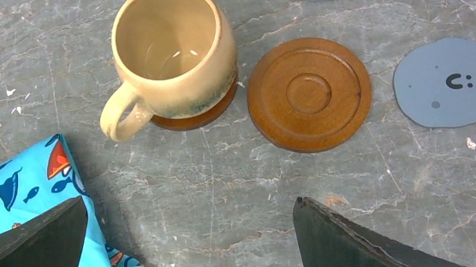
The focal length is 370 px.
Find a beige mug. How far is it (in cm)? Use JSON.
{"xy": [172, 39], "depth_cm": 33.5}
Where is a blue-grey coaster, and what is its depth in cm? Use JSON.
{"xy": [444, 75], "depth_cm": 32.5}
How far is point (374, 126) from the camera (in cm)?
32.8
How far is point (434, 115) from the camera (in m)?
0.32
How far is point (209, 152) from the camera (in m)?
0.35
